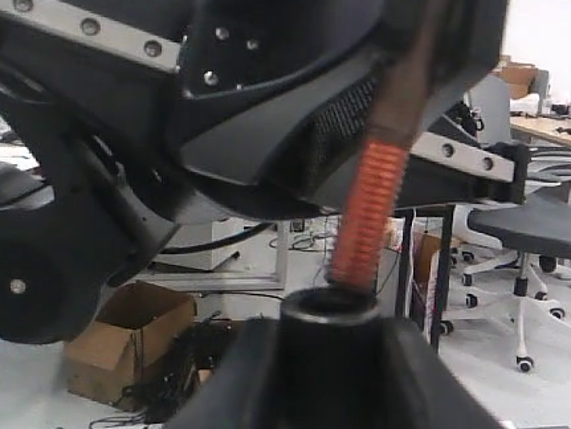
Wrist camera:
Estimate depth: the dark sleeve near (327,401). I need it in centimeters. 10.6 cm
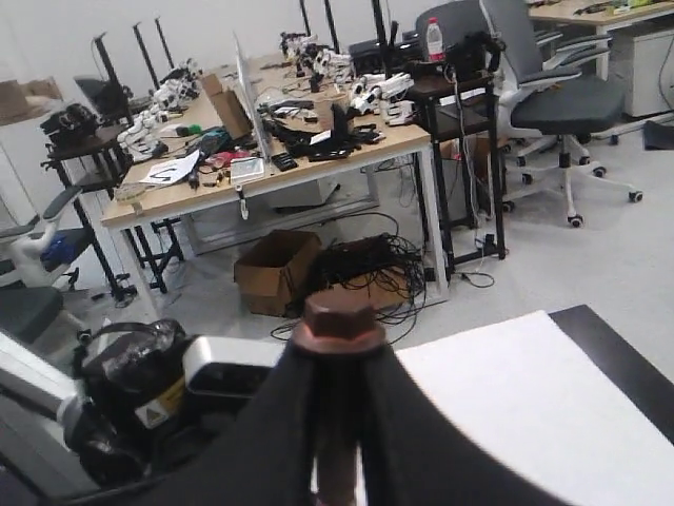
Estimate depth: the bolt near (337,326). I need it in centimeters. 10.7 cm
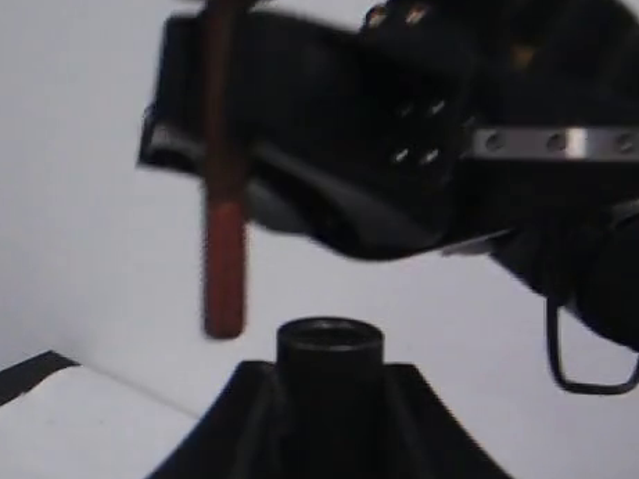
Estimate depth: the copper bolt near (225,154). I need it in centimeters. 12.6 cm
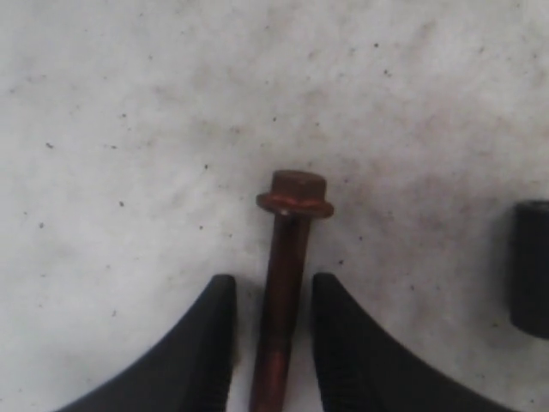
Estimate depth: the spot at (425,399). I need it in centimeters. 6.2 cm
